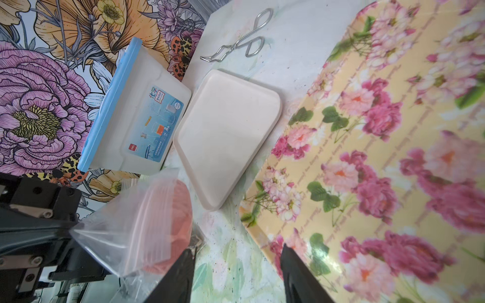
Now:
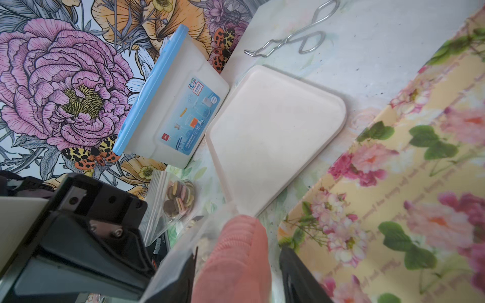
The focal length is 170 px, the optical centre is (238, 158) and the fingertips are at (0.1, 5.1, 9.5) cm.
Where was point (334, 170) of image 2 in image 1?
[275, 150]
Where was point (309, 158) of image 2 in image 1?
[258, 144]
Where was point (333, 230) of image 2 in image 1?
[279, 198]
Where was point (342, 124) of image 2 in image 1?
[279, 113]
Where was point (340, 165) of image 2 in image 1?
[280, 145]
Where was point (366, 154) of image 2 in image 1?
[297, 134]
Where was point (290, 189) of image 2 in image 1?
[247, 173]
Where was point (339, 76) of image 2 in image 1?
[276, 74]
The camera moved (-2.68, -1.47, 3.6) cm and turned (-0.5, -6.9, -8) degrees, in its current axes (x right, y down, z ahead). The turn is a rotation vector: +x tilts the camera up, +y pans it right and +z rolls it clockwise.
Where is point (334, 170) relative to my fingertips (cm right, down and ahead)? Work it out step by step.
Same point in image 1: (275, 150)
Lens distortion: small
Corrected for the turn = (275, 150) rotated by (0.5, 6.9, 8) degrees = (298, 155)
Parallax in x = 298 − 334 = -36 px
Pixels from centre = 298 − 238 = 60 px
Depth = (focal length × move right − pixels from centre × move ahead) ÷ parallax = (170 × (-2.68) − 60 × 3.6) ÷ (-36) = (-455.6 − 216) ÷ (-36) = -671.6 ÷ (-36) = 18.7 cm
Right of the camera = (x − centre x) × depth ÷ focal length = (334 − 238) × 18.7 ÷ 170 = 10.6 cm
Down from the camera = (y − centre y) × depth ÷ focal length = (170 − 158) × 18.7 ÷ 170 = 1.3 cm
From the fingertips = (right, down, depth) − fingertips = (10.6, 1.3, 18.7) − (0.1, 5.1, 9.5) = (10.5, -3.8, 9.2) cm
Between the fingers? no
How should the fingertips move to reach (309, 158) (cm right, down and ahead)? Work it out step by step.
Same point in image 1: (258, 144)
Lens distortion: small
Corrected for the turn = (258, 144) rotated by (0.5, 6.9, 8) degrees = (281, 147)
Parallax in x = 281 − 309 = -28 px
Pixels from centre = 281 − 238 = 43 px
Depth = (focal length × move right − pixels from centre × move ahead) ÷ parallax = (170 × (-2.68) − 43 × 3.6) ÷ (-28) = (-455.6 − 154.8) ÷ (-28) = -610.4 ÷ (-28) = 21.8 cm
Right of the camera = (x − centre x) × depth ÷ focal length = (309 − 238) × 21.8 ÷ 170 = 9.1 cm
Down from the camera = (y − centre y) × depth ÷ focal length = (158 − 158) × 21.8 ÷ 170 = 0.0 cm
From the fingertips = (right, down, depth) − fingertips = (9.1, 0.0, 21.8) − (0.1, 5.1, 9.5) = (9.0, -5.1, 12.3) cm
Between the fingers? no
